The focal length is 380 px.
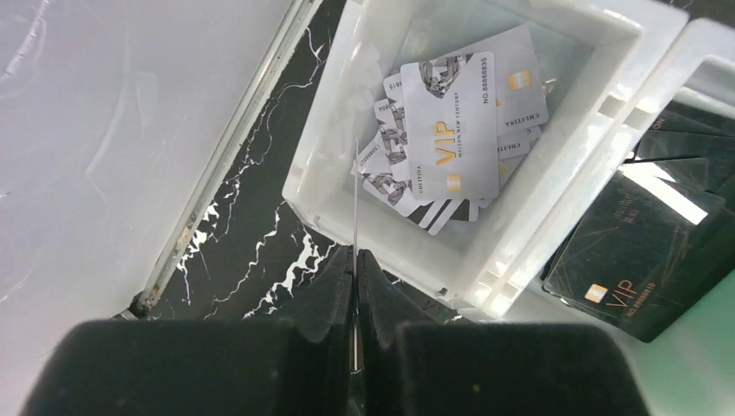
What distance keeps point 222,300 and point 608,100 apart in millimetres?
352

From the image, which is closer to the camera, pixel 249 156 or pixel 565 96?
pixel 565 96

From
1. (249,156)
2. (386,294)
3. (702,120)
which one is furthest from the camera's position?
(249,156)

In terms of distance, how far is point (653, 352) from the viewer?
0.699 feet

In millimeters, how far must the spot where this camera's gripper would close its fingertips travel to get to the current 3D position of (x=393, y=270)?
94

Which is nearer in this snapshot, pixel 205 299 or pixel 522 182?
pixel 522 182

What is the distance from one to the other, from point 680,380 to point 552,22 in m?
0.193

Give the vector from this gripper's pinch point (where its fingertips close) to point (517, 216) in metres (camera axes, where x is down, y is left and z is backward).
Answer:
(-0.016, -0.071, -0.014)

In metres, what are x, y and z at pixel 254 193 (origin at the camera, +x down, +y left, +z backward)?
(-0.015, 0.089, -0.312)

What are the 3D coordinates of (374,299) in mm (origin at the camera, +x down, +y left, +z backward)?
(22, -3, -92)

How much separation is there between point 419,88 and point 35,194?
23.7 cm

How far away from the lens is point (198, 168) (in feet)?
1.077

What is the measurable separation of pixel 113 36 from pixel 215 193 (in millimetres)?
160

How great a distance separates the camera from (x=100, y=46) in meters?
0.186

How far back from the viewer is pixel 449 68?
0.219 m

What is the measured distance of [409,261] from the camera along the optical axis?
232 mm

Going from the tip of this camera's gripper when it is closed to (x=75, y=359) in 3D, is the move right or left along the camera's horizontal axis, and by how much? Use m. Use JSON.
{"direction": "left", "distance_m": 0.021}

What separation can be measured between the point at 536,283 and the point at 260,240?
0.219 m

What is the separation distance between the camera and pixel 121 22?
18.4 cm

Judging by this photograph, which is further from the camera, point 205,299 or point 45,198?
point 205,299

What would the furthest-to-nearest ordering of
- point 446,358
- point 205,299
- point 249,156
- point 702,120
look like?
point 205,299
point 249,156
point 702,120
point 446,358

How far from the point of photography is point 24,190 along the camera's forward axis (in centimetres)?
21.1

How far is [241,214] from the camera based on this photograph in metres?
0.325

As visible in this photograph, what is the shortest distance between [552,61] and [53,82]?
0.840 ft

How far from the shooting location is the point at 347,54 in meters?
0.180

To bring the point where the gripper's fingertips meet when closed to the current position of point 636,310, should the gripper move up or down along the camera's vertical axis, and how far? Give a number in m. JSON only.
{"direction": "down", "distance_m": 0.040}

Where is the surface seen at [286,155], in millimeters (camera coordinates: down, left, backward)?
(-43, 57, -290)
